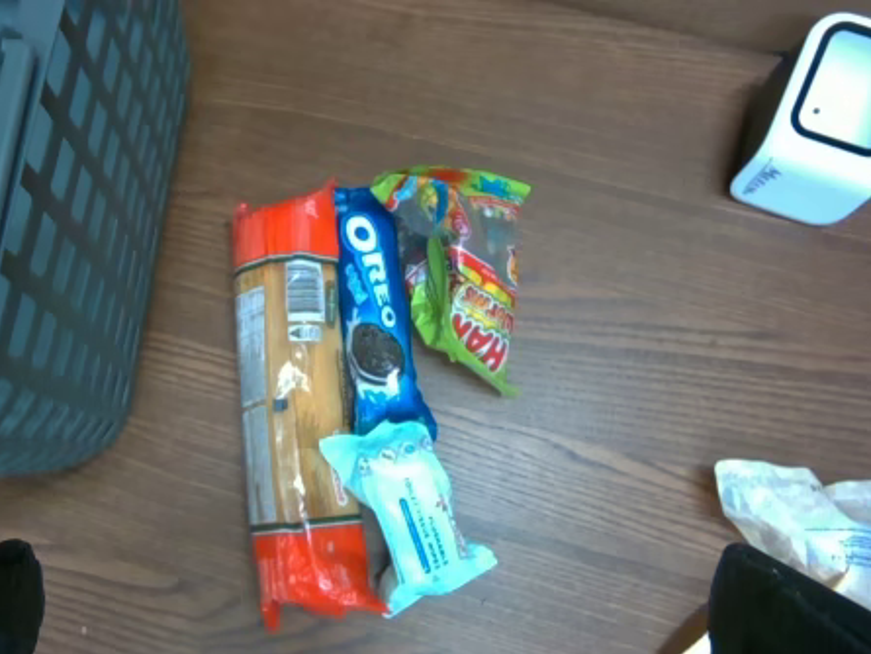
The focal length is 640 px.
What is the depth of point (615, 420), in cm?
46.6
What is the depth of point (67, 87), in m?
0.272
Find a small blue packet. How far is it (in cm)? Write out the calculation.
Location: (372, 300)
Edges: (364, 189), (394, 422)
Apparent span = sqrt((394 - 364)^2 + (422 - 189)^2) = 235 px
True span: about 17.3 cm
Distance from the camera = focal length * true span / apparent span = 640 * 17.3 / 235 = 47.1 cm
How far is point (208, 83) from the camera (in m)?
0.532
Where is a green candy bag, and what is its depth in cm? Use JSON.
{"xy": [455, 206], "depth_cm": 43.3}
